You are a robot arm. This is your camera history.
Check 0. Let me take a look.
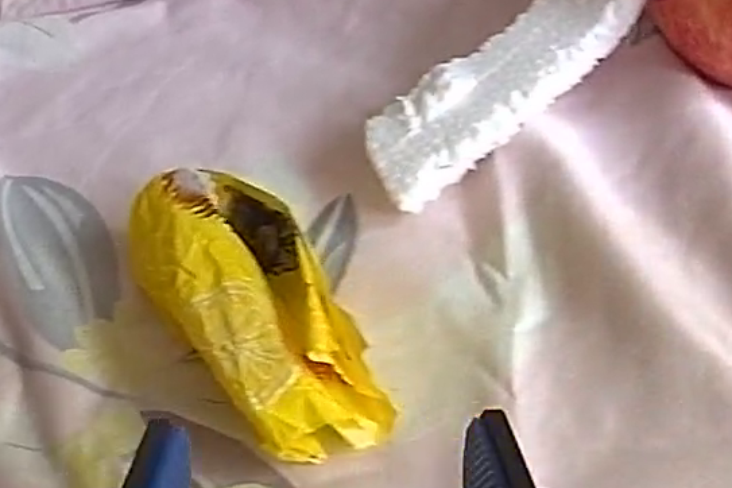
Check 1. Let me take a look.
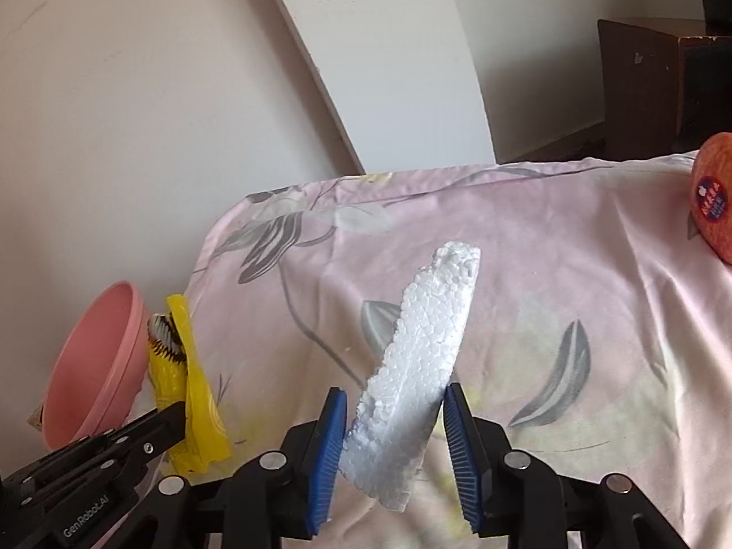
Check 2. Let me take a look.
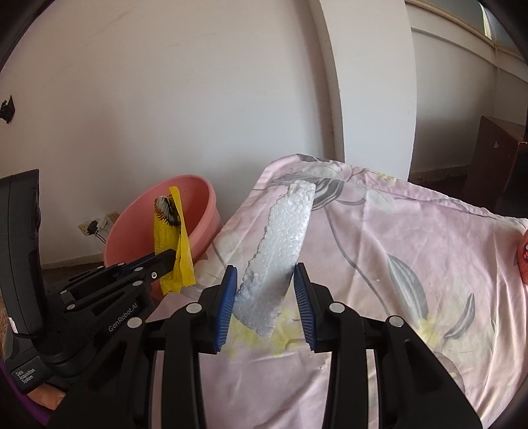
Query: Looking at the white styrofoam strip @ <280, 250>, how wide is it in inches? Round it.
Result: 1 in
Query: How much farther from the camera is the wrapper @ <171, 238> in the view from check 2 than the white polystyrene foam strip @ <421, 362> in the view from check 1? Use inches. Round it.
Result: 2 in
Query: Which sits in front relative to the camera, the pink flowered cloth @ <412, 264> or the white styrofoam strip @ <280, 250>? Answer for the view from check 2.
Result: The white styrofoam strip
